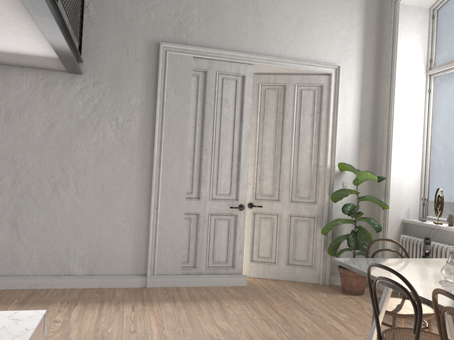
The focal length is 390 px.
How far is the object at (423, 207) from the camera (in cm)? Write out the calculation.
Edge pixels: (425, 198), (422, 221)
True size: about 30.1 cm
Apparent size = sqrt((425 - 422)^2 + (221 - 198)^2) = 23 px
Depth = focal length * true size / apparent size = 390 * 30.1 / 23 = 510.4 cm
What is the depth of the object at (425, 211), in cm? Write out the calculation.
Edge pixels: (425, 198), (424, 222)
True size: about 29.7 cm
Apparent size = sqrt((425 - 424)^2 + (222 - 198)^2) = 24 px
Depth = focal length * true size / apparent size = 390 * 29.7 / 24 = 482.6 cm
